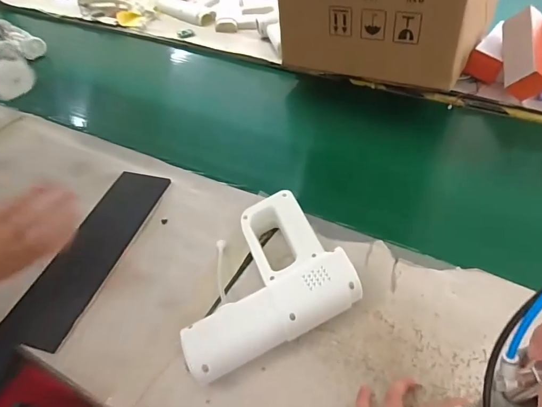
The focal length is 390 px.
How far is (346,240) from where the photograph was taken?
566 millimetres

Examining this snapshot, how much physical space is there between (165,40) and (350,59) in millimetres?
616

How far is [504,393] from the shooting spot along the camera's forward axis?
0.24m

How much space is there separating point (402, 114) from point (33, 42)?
1.11 metres

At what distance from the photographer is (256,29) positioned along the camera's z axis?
1112 millimetres

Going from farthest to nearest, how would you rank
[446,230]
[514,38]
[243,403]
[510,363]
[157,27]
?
1. [157,27]
2. [446,230]
3. [514,38]
4. [243,403]
5. [510,363]

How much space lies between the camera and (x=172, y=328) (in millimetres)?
505

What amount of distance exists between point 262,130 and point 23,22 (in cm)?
144.7

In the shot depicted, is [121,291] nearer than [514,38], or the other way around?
[121,291]

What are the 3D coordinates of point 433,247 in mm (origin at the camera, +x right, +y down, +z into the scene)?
(381, 102, 889)

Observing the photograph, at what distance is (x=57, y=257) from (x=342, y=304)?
0.42 m

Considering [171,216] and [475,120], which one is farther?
[475,120]

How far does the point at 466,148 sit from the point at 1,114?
40.79 inches

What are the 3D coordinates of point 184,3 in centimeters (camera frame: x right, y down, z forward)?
(-27.4, -63.8, 128.4)

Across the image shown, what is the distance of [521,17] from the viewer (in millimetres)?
760

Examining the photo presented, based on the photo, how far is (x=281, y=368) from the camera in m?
0.45

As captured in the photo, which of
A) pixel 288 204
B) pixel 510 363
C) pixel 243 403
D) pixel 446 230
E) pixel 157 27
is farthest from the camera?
pixel 157 27

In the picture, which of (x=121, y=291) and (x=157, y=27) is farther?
(x=157, y=27)

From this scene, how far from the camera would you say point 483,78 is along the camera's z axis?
2.630 feet

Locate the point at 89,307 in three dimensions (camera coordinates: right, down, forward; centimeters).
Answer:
(-24.1, 13.9, 54.7)

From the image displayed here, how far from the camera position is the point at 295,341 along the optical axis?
0.47 meters

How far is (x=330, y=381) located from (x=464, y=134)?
0.63 m

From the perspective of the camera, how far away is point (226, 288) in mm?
526
